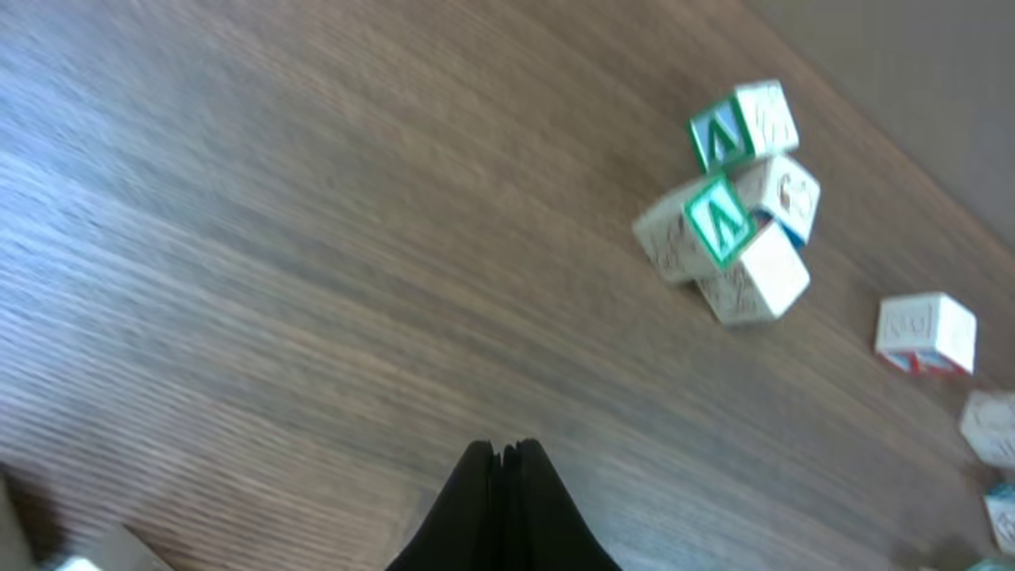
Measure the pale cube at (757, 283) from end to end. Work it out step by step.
True span ≈ 4.0 cm
Edges: (717, 317), (795, 252)
Span in the image = √((795 - 717)² + (317 - 252)²) = 102 px
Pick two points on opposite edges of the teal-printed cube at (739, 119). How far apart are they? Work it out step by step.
True span ≈ 2.8 cm
Edges: (732, 95), (751, 160)
Span in the image = √((751 - 732)² + (160 - 95)²) = 68 px
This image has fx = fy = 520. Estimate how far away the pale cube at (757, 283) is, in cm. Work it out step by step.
Distance = focal length · true span / span in the image = 520 · 4.0 / 102 = 20.4 cm
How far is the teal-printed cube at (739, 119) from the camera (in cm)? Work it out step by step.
Distance = focal length · true span / span in the image = 520 · 2.8 / 68 = 21.4 cm
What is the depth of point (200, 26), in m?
0.157
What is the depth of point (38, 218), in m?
0.134
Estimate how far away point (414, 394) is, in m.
0.166
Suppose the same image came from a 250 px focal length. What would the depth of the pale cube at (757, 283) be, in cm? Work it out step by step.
Distance = focal length · true span / span in the image = 250 · 4.0 / 102 = 9.8 cm
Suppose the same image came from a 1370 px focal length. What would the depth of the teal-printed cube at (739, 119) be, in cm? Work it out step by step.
Distance = focal length · true span / span in the image = 1370 · 2.8 / 68 = 56.4 cm
